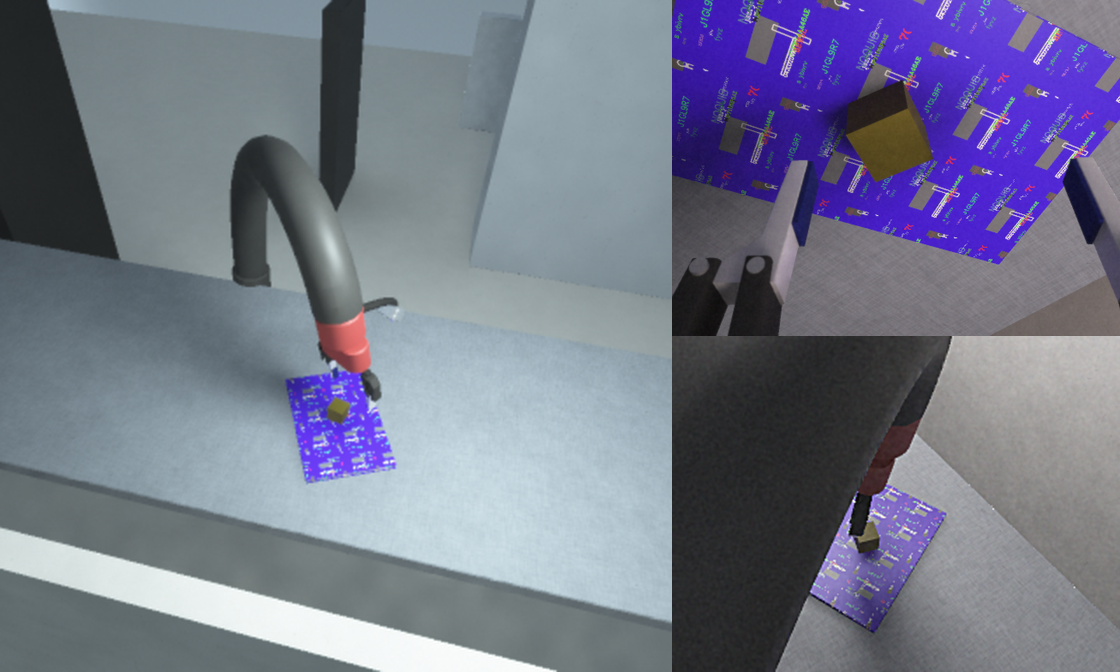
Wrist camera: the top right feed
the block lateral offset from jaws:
left: 2.0 centimetres
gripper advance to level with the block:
3.8 centimetres
